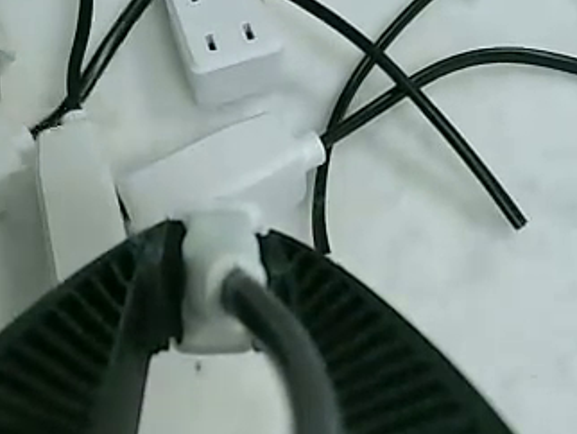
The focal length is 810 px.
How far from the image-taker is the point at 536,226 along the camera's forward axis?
0.240 meters

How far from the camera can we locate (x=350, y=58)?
0.870 ft

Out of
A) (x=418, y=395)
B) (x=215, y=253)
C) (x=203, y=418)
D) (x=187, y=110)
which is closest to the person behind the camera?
(x=418, y=395)

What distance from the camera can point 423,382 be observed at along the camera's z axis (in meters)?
0.098

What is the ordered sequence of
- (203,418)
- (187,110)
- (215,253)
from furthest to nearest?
(187,110), (203,418), (215,253)

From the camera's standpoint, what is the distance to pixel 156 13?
0.904 feet

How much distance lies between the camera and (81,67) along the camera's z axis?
268mm

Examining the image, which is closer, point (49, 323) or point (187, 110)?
point (49, 323)

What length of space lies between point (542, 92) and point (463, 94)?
0.024 m

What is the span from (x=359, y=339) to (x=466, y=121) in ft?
0.527

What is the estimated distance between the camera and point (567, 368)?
224 mm

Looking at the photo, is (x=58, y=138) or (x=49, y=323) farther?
(x=58, y=138)

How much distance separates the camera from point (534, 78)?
25.8cm

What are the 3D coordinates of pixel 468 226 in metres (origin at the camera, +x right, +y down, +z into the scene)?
(0.052, 0.002, 0.241)

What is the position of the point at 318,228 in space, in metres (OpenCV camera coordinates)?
(0.008, 0.003, 0.238)

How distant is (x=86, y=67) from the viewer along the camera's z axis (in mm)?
261

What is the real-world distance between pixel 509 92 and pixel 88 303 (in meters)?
0.180

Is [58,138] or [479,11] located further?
[479,11]

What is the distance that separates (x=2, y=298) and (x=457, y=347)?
0.132 metres

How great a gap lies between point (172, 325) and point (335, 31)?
0.160m

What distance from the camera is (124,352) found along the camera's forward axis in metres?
0.107

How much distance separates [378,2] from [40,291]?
0.145 metres

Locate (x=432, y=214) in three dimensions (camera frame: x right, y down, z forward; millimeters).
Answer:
(42, -1, 244)
